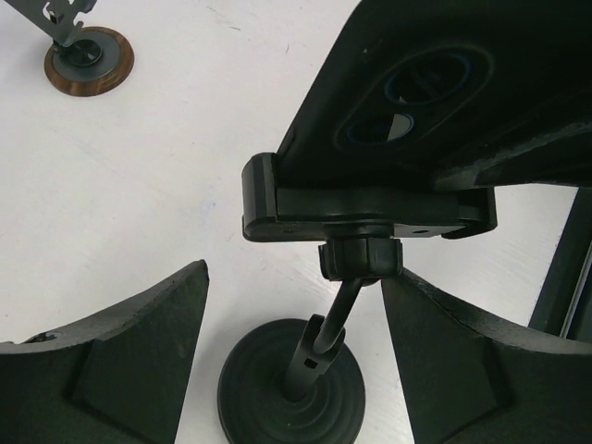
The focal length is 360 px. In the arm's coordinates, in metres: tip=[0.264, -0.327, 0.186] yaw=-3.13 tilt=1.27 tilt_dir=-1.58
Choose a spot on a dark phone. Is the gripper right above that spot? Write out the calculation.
Dark phone: pixel (428, 88)
Where the gripper would land: (294, 269)
Gap right in the image ≈ 0.023 m
Gap up in the image ≈ 0.011 m
Image right, in the arm's axes = (cos(yaw), sin(yaw)) = (cos(-3.13), sin(-3.13)) = (-1.000, -0.012)
Image up, in the arm's axes = (-sin(yaw), cos(yaw)) = (0.012, -1.000)
Move = gap right × image right + gap up × image up = 0.023 × (-1.000, -0.012) + 0.011 × (0.012, -1.000) = (-0.023, -0.011) m
Target = tip + move = (0.264, -0.327) + (-0.023, -0.011) = (0.241, -0.338) m
Length of the move = √((-0.023)² + (-0.011)²) = 0.025 m
Lined up (within 0.02 m)? 0.025 ≥ 0.02, so no
